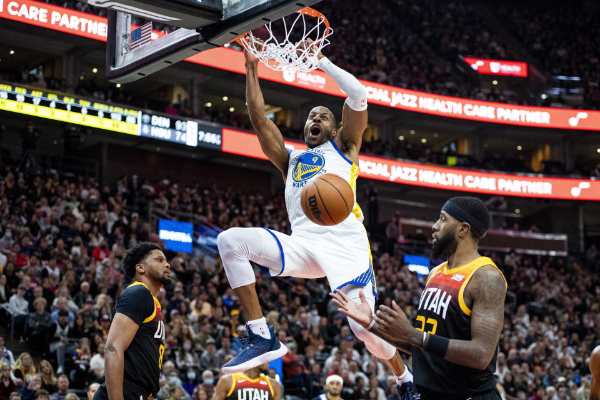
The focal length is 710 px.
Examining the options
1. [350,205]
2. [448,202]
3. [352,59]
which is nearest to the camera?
[448,202]

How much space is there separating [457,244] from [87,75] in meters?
24.5

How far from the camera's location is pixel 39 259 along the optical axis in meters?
13.8

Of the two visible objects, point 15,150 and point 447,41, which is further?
point 447,41

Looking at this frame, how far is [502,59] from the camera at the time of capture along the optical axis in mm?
34688

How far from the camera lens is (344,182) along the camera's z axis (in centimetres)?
550

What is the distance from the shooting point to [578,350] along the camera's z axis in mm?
19391

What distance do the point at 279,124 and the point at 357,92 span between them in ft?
74.6

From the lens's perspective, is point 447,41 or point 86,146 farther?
point 447,41

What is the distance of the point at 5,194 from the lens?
647 inches

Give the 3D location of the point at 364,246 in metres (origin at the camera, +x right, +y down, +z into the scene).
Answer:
(0.54, 0.39, 6.04)

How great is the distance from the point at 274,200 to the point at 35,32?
1012cm

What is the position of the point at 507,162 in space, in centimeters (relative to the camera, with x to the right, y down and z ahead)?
(914, -164, 3133)

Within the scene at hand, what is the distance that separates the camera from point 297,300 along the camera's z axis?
1653 centimetres

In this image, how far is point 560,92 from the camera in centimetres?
3228

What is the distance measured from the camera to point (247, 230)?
18.7ft

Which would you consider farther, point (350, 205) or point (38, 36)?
point (38, 36)

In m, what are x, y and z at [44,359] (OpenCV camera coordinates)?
(-4.21, 2.62, 11.75)

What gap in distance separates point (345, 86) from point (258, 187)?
23775 millimetres

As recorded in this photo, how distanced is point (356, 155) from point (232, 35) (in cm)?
151

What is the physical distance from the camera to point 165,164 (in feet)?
90.6

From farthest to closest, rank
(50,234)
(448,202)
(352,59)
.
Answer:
(352,59), (50,234), (448,202)

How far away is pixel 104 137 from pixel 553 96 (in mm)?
19664
